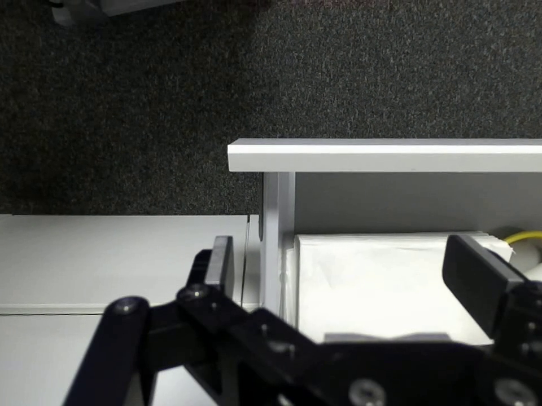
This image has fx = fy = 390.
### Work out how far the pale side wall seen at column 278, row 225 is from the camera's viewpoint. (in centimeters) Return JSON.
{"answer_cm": 34.9}

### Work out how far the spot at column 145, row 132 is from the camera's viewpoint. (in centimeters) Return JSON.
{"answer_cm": 108.4}

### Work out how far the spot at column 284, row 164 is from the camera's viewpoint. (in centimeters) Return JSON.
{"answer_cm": 27.1}

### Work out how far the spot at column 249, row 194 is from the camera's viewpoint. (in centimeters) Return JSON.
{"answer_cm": 112.8}

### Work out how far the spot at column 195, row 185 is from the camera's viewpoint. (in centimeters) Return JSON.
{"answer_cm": 111.7}

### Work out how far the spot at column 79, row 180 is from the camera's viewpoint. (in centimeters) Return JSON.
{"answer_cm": 110.4}

